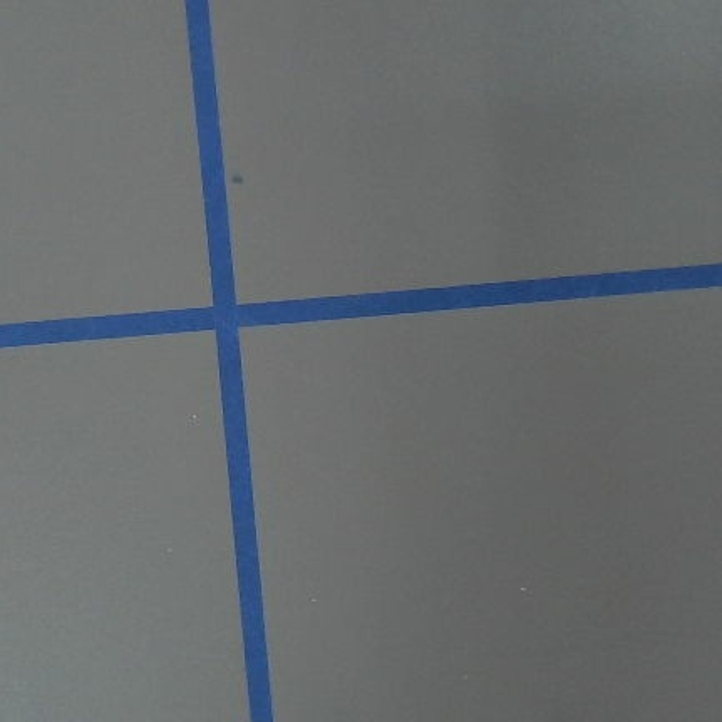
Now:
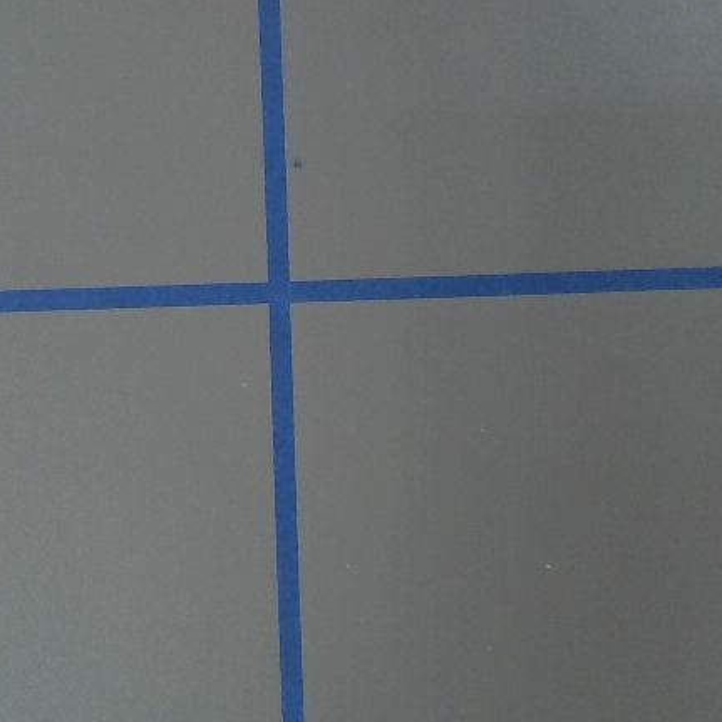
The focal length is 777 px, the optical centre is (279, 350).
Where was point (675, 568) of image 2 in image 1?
[655, 583]
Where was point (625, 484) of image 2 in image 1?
[599, 499]
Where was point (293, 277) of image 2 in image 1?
[240, 300]
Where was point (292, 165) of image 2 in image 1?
[232, 180]
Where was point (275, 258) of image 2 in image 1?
[219, 281]
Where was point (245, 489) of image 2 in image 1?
[201, 526]
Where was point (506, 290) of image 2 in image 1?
[466, 302]
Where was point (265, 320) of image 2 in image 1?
[212, 348]
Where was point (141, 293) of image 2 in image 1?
[79, 326]
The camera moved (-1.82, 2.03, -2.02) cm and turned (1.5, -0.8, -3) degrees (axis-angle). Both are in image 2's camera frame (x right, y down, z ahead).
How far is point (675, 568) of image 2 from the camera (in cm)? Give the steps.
In image 1: (655, 583)
Lens distortion: small
With the camera's turn undone = (655, 583) rotated by (-1.5, 0.8, 3) degrees = (658, 627)
Shift in y = 627 - 568 = 59 px
Pixels from centre = 627 - 350 = 277 px
Depth = (focal length * move down - pixels from centre * move ahead) / shift = (777 * 2.03 - 277 * (-2.02)) / 59 = (1577.31 - (-559.54)) / 59 = 2136.85 / 59 = 36.2 cm
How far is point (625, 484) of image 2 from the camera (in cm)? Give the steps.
In image 1: (599, 499)
Lens distortion: small
With the camera's turn undone = (599, 499) rotated by (-1.5, 0.8, 3) degrees = (605, 538)
Shift in y = 538 - 484 = 54 px
Pixels from centre = 538 - 350 = 188 px
Depth = (focal length * move down - pixels from centre * move ahead) / shift = (777 * 2.03 - 188 * (-2.02)) / 54 = (1577.31 - (-379.76)) / 54 = 1957.07 / 54 = 36.2 cm
